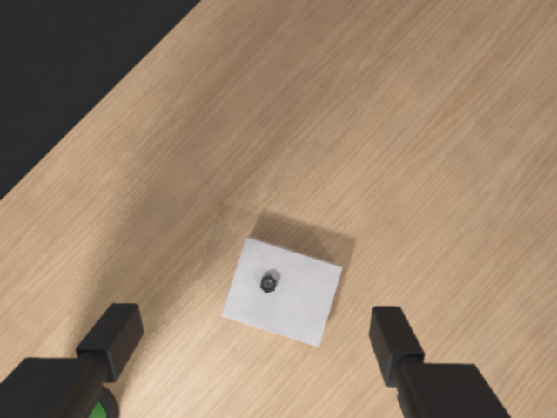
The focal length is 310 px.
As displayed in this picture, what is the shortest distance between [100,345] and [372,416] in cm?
45.7

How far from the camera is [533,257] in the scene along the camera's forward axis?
445 millimetres

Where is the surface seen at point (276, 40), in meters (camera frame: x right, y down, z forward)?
(-0.003, -0.251, 0.464)

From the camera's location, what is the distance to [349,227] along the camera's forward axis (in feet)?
1.46

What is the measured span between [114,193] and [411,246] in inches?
17.01

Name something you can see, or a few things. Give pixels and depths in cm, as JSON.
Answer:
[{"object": "box", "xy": [291, 295], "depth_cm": 39.5}, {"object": "nut", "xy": [268, 289], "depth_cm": 38.8}]

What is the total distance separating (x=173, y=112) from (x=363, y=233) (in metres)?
0.33

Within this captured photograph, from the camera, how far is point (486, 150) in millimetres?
455

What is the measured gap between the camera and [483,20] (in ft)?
1.54

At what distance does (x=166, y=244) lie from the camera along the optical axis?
1.452 ft

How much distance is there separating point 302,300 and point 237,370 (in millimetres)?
143

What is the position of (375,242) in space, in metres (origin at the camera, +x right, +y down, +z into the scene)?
(0.139, 0.048, 0.445)

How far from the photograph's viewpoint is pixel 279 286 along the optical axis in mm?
396

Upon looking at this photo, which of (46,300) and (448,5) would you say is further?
(448,5)

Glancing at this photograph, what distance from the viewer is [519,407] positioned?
43.0 cm

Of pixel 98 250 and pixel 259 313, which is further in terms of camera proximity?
pixel 98 250

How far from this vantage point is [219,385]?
43.0 cm
